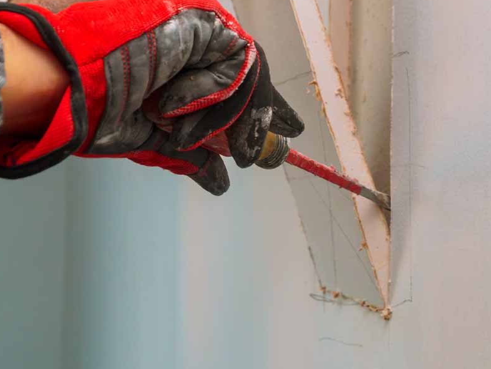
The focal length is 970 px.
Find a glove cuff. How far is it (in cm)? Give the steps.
Pixel: (65, 114)
Edge pixels: (35, 173), (37, 7)
Size in the image = √((37 − 35)² + (173 − 7)²) = 166 px
Real size ≈ 8.8 cm
Depth = focal length × real size / size in the image = 970 × 8.8 / 166 = 51.4 cm
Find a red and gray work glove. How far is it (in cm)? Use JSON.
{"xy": [154, 69], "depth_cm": 56.4}
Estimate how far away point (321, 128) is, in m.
0.84
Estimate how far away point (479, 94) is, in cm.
73.6
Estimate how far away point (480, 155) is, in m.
0.73
